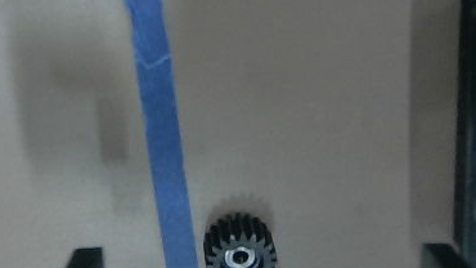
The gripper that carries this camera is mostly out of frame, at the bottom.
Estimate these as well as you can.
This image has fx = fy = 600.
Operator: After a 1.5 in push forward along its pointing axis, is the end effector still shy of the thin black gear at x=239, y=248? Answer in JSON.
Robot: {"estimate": false}
